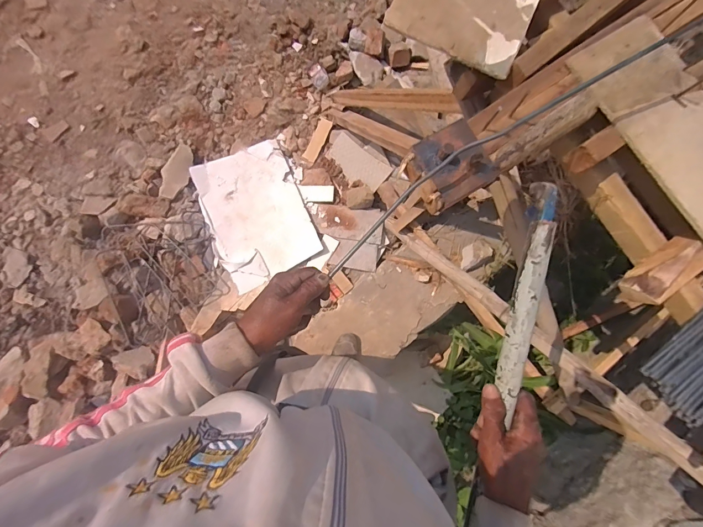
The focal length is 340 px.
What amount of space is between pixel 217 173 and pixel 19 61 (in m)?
1.206

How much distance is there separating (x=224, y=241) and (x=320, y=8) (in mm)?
1258

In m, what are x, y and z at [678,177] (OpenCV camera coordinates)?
(0.470, -0.123, 0.487)

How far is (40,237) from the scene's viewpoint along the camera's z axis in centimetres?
146.7

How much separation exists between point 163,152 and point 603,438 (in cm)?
213.4

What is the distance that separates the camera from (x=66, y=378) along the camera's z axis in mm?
1291

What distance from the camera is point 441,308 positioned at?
1.466 metres

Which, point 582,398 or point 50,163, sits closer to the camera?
point 582,398

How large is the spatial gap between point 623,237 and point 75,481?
0.744m

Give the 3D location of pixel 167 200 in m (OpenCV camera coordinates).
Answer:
(-0.806, -0.277, 1.489)

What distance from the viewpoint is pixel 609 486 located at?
1083mm

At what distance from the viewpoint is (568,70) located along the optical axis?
0.514 meters

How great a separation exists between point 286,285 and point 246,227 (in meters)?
1.158

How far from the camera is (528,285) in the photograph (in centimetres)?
39.2

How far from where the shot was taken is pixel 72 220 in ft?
4.758

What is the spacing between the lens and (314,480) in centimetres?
20.6

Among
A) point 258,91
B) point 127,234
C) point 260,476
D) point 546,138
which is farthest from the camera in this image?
point 258,91

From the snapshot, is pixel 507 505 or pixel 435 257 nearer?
pixel 507 505

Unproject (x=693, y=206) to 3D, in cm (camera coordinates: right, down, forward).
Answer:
(48.4, -8.1, 48.1)

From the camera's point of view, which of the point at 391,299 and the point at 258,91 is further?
the point at 258,91

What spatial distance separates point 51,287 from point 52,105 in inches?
34.19

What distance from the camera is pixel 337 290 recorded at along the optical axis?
4.827 ft

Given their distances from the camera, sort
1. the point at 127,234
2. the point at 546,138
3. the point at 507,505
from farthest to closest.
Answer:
the point at 127,234, the point at 546,138, the point at 507,505
